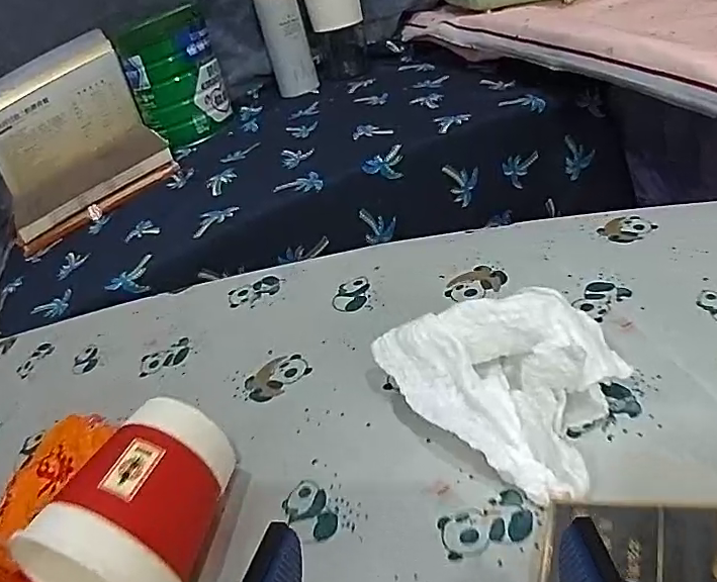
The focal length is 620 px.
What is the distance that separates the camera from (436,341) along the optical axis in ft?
0.763

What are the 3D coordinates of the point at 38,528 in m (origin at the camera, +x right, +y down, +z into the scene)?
(-0.117, 0.079, 0.192)

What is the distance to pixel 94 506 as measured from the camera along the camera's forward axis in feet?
0.650

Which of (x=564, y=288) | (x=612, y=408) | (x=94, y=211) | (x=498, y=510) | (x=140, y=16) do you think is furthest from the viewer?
(x=140, y=16)

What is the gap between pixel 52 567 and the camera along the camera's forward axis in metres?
0.205

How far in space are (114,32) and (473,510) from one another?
2.717ft

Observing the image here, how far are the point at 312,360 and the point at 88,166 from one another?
1.898ft

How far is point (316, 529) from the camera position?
0.236m

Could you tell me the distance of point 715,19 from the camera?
24.40 inches

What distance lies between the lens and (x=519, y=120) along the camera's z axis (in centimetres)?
65.2

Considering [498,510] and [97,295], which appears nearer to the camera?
[498,510]

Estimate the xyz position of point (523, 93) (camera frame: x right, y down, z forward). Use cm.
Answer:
(18.4, -23.5, 68.9)

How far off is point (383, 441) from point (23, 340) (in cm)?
34.9

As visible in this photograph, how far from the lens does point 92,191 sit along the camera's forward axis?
2.276ft

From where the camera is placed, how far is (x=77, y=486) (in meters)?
0.208

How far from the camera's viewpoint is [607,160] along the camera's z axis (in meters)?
0.715

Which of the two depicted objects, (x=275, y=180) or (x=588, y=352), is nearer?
(x=588, y=352)

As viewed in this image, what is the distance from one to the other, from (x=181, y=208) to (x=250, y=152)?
129mm

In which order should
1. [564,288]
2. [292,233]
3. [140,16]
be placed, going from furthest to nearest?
1. [140,16]
2. [292,233]
3. [564,288]

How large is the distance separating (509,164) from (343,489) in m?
0.508

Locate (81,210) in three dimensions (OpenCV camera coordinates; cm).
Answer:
(-33.0, -10.3, 69.4)

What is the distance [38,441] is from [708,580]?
0.357 metres

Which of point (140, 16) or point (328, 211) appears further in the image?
point (140, 16)
